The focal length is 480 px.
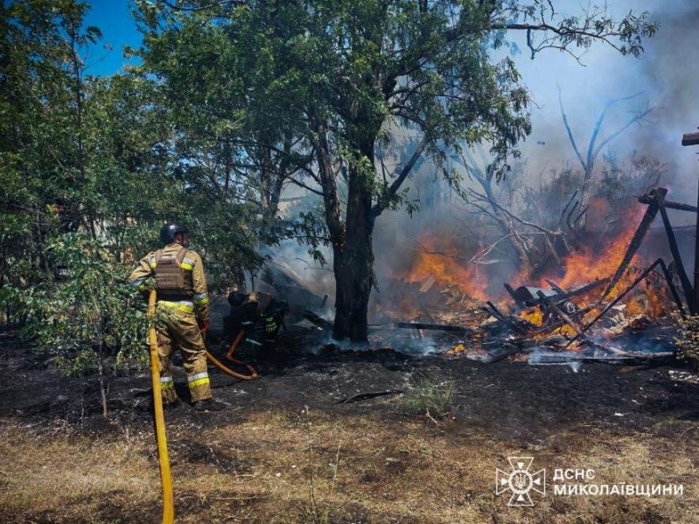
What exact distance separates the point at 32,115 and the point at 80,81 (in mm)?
1170

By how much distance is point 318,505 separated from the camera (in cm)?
338

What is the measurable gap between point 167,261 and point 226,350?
344cm

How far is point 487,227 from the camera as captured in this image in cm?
1915

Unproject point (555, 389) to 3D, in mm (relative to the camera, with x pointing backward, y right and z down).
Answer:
(-6337, 2715, 1687)

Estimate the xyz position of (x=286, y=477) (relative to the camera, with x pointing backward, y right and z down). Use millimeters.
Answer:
(-3791, -497, 1700)

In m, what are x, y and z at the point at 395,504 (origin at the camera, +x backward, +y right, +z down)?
(-3.41, 0.33, 1.72)

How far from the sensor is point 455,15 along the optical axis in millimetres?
8397

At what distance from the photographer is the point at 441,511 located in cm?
331

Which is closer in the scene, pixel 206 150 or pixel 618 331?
pixel 206 150

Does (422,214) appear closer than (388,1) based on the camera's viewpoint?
No

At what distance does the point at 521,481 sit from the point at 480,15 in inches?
278

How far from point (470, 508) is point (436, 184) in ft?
62.9

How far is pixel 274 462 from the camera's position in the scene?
4075 millimetres

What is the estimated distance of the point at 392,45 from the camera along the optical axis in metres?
7.88

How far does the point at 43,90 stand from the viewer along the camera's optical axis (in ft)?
23.0

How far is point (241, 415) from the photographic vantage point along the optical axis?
5.23 metres

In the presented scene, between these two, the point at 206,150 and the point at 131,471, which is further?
the point at 206,150

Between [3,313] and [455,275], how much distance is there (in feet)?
45.0

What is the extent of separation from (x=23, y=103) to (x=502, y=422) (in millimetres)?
9425

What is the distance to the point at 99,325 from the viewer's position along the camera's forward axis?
494 centimetres

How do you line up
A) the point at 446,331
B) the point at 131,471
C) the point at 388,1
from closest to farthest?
the point at 131,471
the point at 388,1
the point at 446,331

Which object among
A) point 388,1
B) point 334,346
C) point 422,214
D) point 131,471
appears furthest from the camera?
point 422,214
